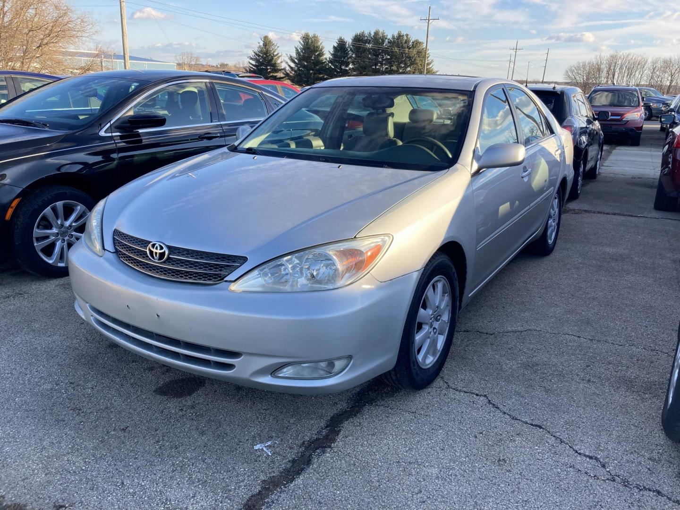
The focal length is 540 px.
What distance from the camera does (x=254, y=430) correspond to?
2504 millimetres

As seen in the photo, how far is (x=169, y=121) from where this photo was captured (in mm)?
5066

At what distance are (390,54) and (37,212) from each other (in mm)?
67325

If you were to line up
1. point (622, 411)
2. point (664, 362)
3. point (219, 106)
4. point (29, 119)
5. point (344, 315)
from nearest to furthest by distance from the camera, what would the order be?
1. point (344, 315)
2. point (622, 411)
3. point (664, 362)
4. point (29, 119)
5. point (219, 106)

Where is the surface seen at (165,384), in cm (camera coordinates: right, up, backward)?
(-93, -69, -287)

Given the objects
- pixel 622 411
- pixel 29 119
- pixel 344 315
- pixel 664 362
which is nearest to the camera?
pixel 344 315

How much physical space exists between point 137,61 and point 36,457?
69.5 metres

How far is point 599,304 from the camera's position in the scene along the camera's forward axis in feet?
13.2

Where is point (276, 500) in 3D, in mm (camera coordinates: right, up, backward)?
(-243, -944, -2074)

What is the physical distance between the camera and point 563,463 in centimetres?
229

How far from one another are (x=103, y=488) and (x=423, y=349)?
156cm

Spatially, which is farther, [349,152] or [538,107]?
[538,107]

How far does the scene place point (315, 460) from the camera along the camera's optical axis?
2.30 meters

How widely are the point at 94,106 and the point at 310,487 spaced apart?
3.95 m

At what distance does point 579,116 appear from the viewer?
786cm

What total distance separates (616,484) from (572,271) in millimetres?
2844

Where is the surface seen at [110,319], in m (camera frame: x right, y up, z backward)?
(-1.10, -0.31, -2.59)

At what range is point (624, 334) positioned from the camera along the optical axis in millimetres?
3551

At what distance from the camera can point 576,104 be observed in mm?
8016

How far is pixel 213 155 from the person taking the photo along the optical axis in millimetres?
3658

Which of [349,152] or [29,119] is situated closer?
[349,152]

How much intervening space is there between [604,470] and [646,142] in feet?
54.6

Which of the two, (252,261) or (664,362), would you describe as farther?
(664,362)
